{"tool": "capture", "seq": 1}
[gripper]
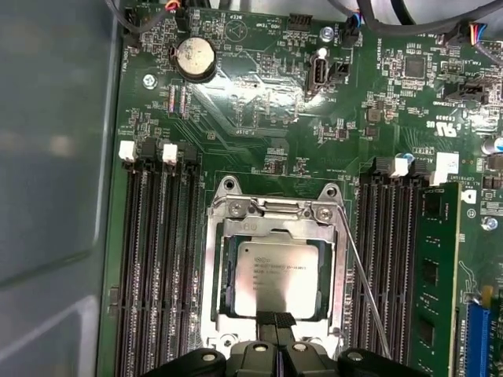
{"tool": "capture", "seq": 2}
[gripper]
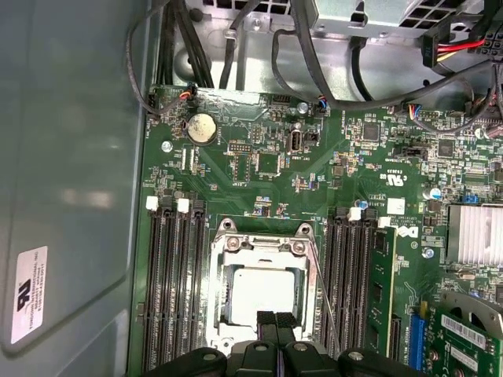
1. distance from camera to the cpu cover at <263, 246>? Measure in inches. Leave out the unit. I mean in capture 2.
8.5
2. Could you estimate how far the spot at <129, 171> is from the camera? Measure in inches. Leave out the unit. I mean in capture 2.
8.0
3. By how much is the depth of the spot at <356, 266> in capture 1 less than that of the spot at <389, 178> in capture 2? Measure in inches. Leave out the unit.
2.3
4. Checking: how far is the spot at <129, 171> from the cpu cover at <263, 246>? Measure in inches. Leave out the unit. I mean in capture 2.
4.0
